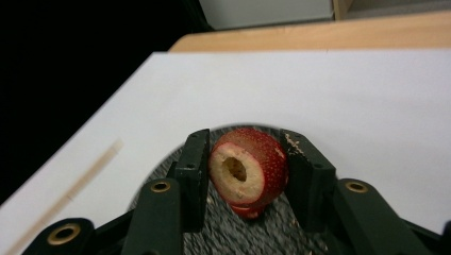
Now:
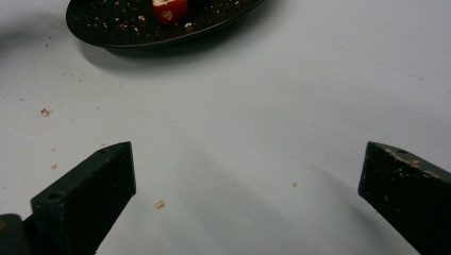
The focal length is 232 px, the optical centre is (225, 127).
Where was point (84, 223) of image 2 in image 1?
on the gripper
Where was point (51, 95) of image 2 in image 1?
out of view
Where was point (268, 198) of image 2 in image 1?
out of view
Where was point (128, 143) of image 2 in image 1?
on the gripper
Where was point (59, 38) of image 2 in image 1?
out of view
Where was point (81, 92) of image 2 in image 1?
out of view
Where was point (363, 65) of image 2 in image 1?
out of view
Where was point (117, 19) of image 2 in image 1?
out of view
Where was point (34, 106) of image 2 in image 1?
out of view
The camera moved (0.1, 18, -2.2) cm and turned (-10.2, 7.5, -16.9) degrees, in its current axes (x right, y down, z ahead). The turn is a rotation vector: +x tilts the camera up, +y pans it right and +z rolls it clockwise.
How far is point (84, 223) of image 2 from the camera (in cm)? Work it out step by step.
Match in image 1: it moves with the camera, so can't triangulate
Depth ≈ 6.0 cm
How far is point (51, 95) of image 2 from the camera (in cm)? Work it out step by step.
Match in image 1: out of view, so can't triangulate
Depth ≈ 18.4 cm
